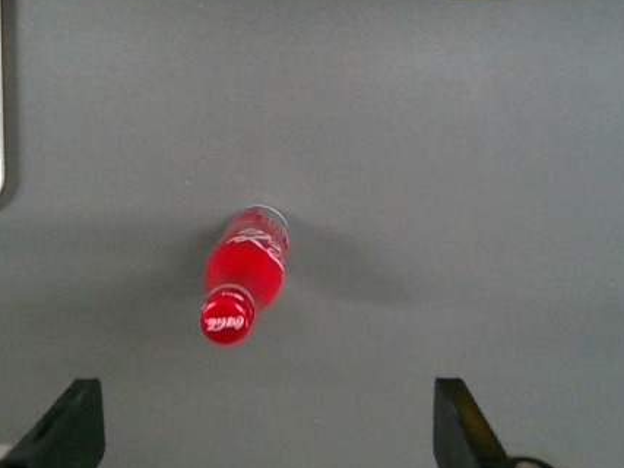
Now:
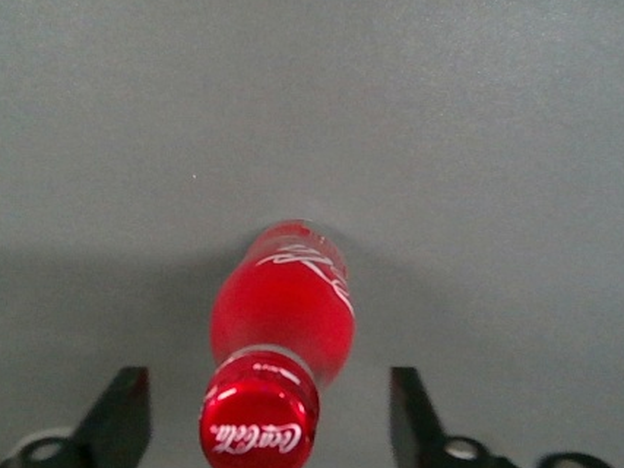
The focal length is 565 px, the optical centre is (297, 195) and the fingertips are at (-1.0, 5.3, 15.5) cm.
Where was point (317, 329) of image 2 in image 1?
[258, 277]
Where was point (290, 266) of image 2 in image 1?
[243, 243]
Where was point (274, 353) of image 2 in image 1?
[231, 289]
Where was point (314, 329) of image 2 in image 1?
[256, 277]
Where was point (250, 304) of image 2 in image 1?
[222, 266]
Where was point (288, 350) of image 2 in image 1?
[239, 287]
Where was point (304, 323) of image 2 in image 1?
[250, 274]
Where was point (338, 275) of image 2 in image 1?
[274, 245]
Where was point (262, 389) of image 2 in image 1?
[225, 305]
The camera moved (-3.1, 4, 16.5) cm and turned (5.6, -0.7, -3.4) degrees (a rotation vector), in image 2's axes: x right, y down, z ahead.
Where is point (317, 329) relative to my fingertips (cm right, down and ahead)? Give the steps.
Same point in image 1: (258, 277)
Lens distortion: small
With the camera's turn undone = (258, 277) rotated by (-5.6, 0.7, 3.4) degrees = (258, 332)
Shift in x = 258 − 317 = -59 px
Pixels from centre = 258 − 297 = -39 px
Depth = (focal length × move right − pixels from centre × move ahead) ÷ shift = (565 × (-3.1) − (-39) × 16.5) ÷ (-59) = (-1751.5 − (-643.5)) ÷ (-59) = -1108 ÷ (-59) = 18.8 cm
Right of the camera = (x − centre x) × depth ÷ focal length = (317 − 297) × 18.8 ÷ 565 = 0.7 cm
Down from the camera = (y − centre y) × depth ÷ focal length = (329 − 195) × 18.8 ÷ 565 = 4.5 cm
Offset = (right, down, depth) − fingertips = (0.7, 4.5, 18.8) − (-1.0, 5.3, 15.5) = (1.7, -0.8, 3.3) cm
Would closing now pinch that exact spot? no
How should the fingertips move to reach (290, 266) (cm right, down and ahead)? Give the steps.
Same point in image 1: (243, 243)
Lens distortion: small
With the camera's turn undone = (243, 243) rotated by (-5.6, 0.7, 3.4) degrees = (245, 296)
Shift in x = 245 − 290 = -45 px
Pixels from centre = 245 − 297 = -52 px
Depth = (focal length × move right − pixels from centre × move ahead) ÷ shift = (565 × (-3.1) − (-52) × 16.5) ÷ (-45) = (-1751.5 − (-858)) ÷ (-45) = -893.5 ÷ (-45) = 19.9 cm
Right of the camera = (x − centre x) × depth ÷ focal length = (290 − 297) × 19.9 ÷ 565 = -0.2 cm
Down from the camera = (y − centre y) × depth ÷ focal length = (266 − 195) × 19.9 ÷ 565 = 2.5 cm
Offset = (right, down, depth) − fingertips = (-0.2, 2.5, 19.9) − (-1.0, 5.3, 15.5) = (0.8, -2.8, 4.4) cm
Would closing now pinch that exact spot? no
